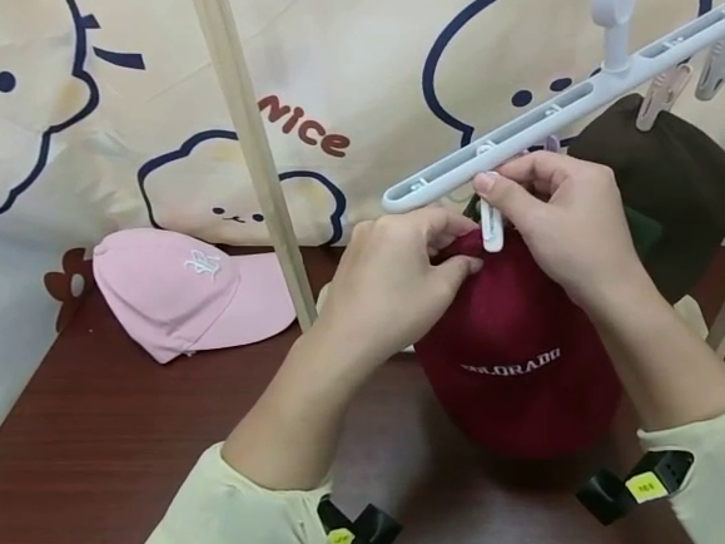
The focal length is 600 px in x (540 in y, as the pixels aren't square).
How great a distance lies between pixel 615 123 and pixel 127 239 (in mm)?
516

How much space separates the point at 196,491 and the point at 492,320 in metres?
0.215

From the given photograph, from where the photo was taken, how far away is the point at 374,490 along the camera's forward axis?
560 mm

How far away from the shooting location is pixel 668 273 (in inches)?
19.78

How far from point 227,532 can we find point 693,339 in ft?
0.913

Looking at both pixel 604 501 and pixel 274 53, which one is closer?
pixel 604 501

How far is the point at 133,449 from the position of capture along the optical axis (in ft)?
2.013

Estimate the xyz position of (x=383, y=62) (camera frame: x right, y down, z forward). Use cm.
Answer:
(1.9, -21.2, 54.0)

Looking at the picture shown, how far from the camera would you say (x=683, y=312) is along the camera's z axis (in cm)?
64.3

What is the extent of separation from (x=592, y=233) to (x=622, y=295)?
4.2 cm

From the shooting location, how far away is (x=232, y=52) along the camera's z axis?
0.407m

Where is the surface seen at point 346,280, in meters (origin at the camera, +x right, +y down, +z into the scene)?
(-0.009, 0.006, 0.351)

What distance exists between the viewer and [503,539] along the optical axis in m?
0.517

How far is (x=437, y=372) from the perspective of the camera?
0.500 meters

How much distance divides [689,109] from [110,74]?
57.1 cm

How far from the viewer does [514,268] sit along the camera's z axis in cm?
39.9

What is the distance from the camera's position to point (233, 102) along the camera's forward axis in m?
0.425

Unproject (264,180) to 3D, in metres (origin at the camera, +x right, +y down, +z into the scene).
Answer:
(-0.077, -0.081, 0.485)

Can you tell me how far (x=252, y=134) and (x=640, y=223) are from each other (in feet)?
1.056
